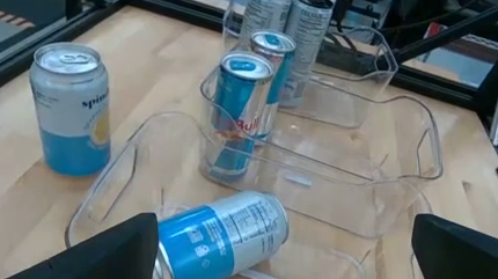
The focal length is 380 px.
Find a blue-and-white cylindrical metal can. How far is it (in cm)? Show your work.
Pixel: (218, 242)
Opposite edges: (200, 206), (228, 277)
Size in the image = √((228 - 200)² + (277 - 206)²) = 76 px
Actual size ≈ 6.2 cm
Distance = focal length · actual size / size in the image = 380 · 6.2 / 76 = 31.0 cm
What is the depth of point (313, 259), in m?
0.383
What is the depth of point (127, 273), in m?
0.086
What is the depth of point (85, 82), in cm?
33.1
